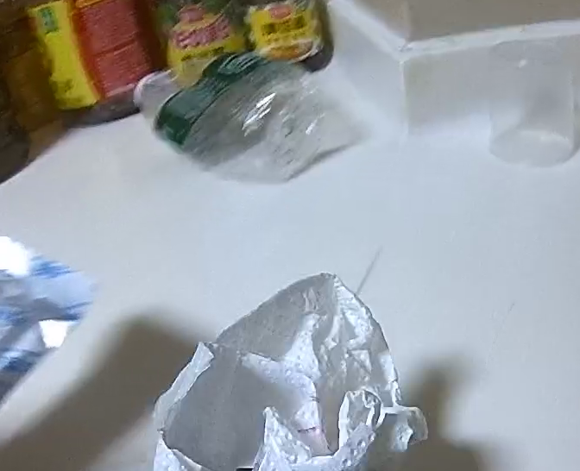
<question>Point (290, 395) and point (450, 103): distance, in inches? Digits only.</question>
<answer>12.1</answer>
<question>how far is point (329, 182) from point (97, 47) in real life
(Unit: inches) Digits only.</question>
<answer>10.3</answer>
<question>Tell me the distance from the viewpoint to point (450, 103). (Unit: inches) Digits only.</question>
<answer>15.6</answer>
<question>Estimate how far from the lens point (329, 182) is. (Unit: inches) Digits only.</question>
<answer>14.8</answer>
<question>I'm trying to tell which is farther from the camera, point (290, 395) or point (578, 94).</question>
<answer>point (578, 94)</answer>
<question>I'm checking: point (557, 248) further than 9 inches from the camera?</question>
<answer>Yep</answer>
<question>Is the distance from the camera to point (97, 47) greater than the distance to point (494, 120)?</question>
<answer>Yep</answer>
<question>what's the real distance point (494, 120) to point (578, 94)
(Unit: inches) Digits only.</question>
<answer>3.0</answer>
